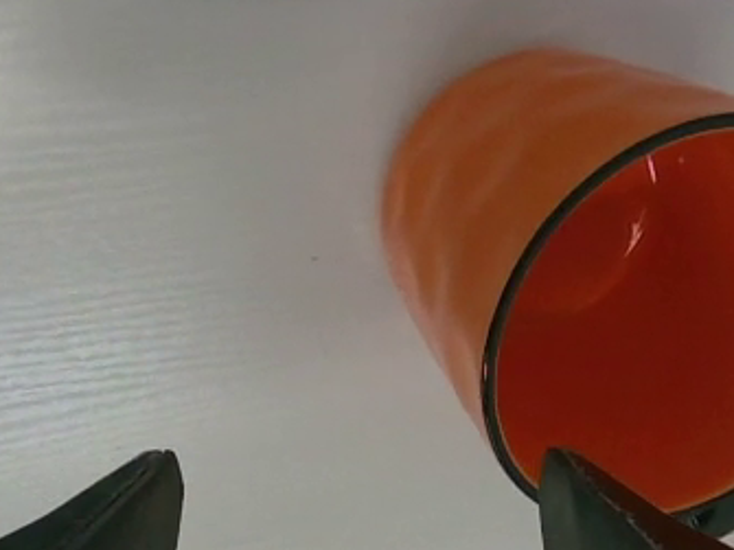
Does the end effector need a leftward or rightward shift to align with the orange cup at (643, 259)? right
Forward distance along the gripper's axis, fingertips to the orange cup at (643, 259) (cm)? 9.3 cm from the fingertips.
